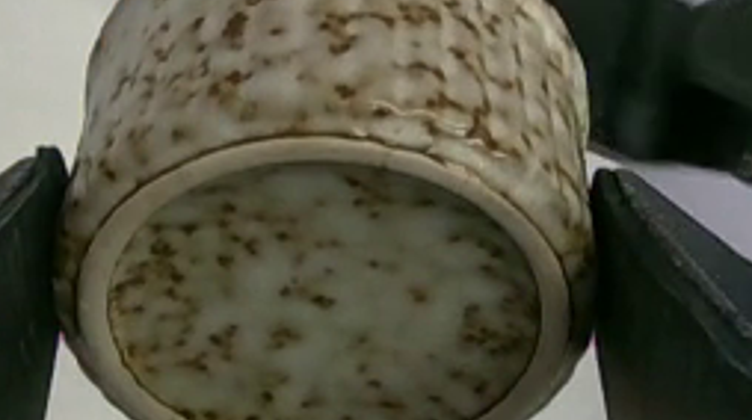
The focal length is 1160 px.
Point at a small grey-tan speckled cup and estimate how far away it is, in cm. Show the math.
Pixel: (321, 279)
Opposite edges: (72, 192), (584, 192)
Apparent span = 584 - 72 = 512 px
Actual span ≈ 5.8 cm
Depth = focal length × actual span / apparent span = 1160 × 5.8 / 512 = 13.1 cm
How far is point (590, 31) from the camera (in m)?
0.333
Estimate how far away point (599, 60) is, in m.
0.334
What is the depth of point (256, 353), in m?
0.139
